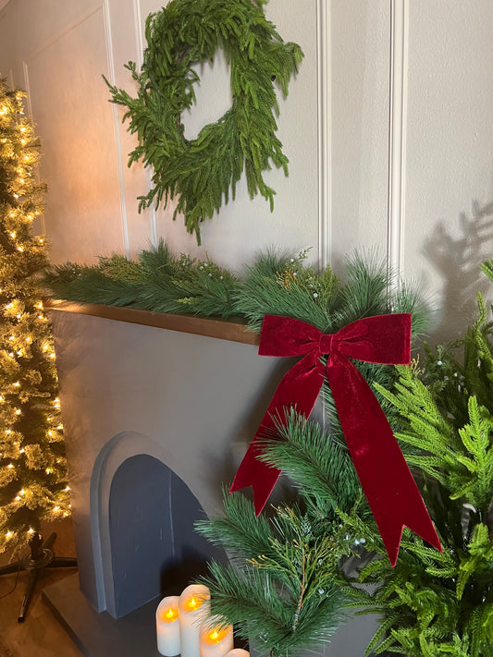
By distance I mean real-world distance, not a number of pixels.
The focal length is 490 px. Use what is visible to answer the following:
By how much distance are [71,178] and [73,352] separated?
0.83m

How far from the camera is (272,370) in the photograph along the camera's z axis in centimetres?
106

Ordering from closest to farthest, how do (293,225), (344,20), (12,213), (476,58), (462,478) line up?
1. (462,478)
2. (476,58)
3. (344,20)
4. (293,225)
5. (12,213)

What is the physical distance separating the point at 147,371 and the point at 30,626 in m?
1.47

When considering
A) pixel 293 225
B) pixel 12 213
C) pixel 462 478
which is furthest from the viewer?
pixel 12 213

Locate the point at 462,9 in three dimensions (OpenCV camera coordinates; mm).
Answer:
(377, -558, 860)

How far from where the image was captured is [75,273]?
1864 millimetres

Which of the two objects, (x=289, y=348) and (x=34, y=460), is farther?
(x=34, y=460)

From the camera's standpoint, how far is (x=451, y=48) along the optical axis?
2.90 ft

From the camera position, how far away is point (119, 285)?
155 cm

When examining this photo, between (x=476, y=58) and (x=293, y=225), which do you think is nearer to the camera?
(x=476, y=58)

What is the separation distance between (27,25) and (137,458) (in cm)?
201

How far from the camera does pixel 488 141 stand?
2.82 feet

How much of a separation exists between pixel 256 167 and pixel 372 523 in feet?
2.80

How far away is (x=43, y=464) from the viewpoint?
2.28 meters

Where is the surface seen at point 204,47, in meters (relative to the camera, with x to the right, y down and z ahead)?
(-0.11, -0.76, 1.34)

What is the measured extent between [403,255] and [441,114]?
0.90 feet

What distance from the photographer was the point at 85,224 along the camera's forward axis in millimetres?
2123

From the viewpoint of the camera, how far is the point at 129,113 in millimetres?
1469

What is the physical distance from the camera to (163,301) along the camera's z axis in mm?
1323

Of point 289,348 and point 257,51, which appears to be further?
point 257,51

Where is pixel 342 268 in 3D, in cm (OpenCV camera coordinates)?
(22, -14, 114)

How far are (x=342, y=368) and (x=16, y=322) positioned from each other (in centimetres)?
182
